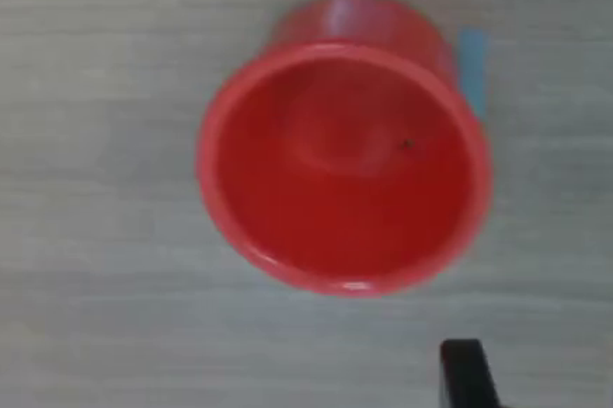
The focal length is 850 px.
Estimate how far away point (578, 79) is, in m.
0.336
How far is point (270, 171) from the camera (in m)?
0.321
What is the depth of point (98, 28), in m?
0.340
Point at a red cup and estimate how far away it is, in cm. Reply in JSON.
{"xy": [345, 164], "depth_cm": 34.7}
